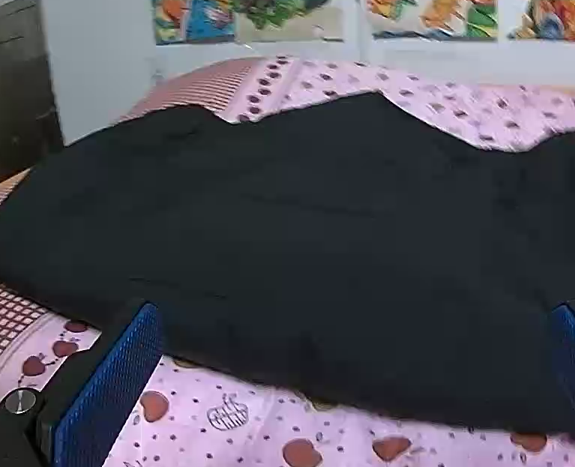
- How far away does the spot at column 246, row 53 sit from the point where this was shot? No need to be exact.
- 98 centimetres
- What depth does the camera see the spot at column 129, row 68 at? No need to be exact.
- 113 centimetres
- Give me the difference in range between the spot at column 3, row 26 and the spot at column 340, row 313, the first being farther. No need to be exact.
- 105 centimetres
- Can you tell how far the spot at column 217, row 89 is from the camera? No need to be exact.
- 66 centimetres
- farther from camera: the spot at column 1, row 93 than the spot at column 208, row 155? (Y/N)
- Y
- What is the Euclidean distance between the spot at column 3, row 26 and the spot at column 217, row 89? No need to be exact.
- 117 centimetres
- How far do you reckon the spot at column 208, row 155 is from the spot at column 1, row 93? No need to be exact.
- 152 centimetres
